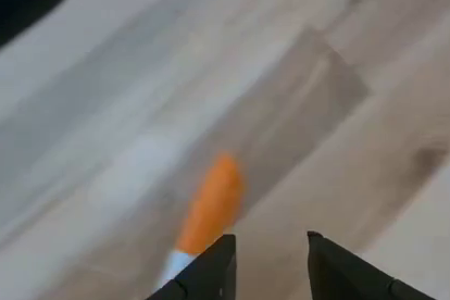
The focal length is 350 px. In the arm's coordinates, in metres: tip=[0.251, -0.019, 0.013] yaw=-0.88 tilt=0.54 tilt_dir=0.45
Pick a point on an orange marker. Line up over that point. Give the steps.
Orange marker: pixel (210, 207)
Where the gripper would land: (259, 253)
Error right in the image ≈ -0.019 m
Error up in the image ≈ 0.017 m
Image right, in the arm's axes = (cos(yaw), sin(yaw)) = (cos(-0.88), sin(-0.88)) = (0.637, -0.771)
Image up, in the arm's axes = (-sin(yaw), cos(yaw)) = (0.771, 0.637)
Move = error right × image right + error up × image up = -0.019 × (0.637, -0.771) + 0.017 × (0.771, 0.637) = (0.001, 0.025) m
Goal = tip + move = (0.251, -0.019) + (0.001, 0.025) = (0.252, 0.006) m
Length of the move = √(0.001² + 0.025²) = 0.025 m
Lined up before moving (within 0.02 m)? 0.025 ≥ 0.02, so no
